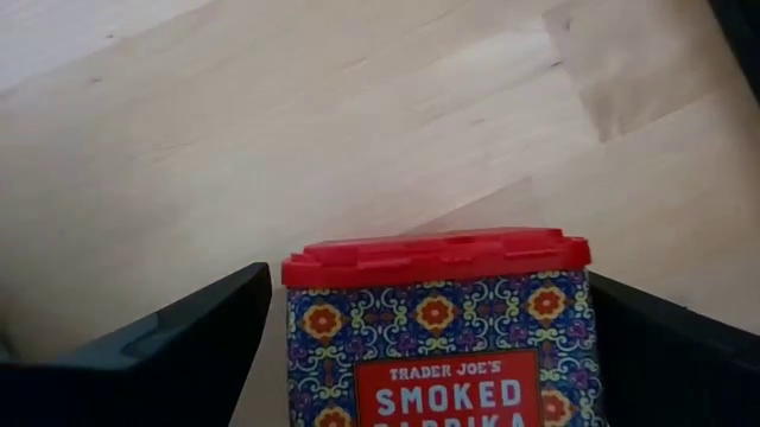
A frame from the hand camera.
### how far is the hand from the red tub at (436, 345) at the finger tips
(Unit: cm) Just the number.
3.2

